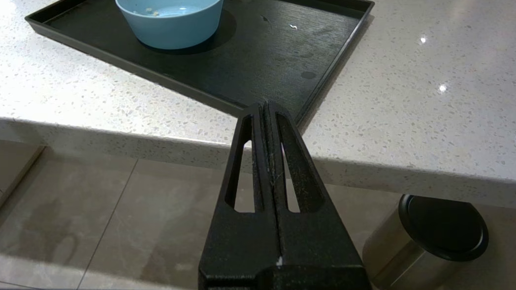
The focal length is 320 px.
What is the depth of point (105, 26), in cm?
38.4
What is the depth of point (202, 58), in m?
0.335
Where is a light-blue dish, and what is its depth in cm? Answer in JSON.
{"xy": [170, 1], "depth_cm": 40.0}
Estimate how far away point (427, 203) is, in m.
0.817
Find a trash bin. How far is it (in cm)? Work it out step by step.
Location: (430, 237)
Edges: (396, 209), (447, 277)
Span in pixels = sqrt((447 - 396)^2 + (277 - 209)^2) = 85 px
Real span: about 21.7 cm
Distance = focal length * real span / span in pixels = 320 * 21.7 / 85 = 81.7 cm
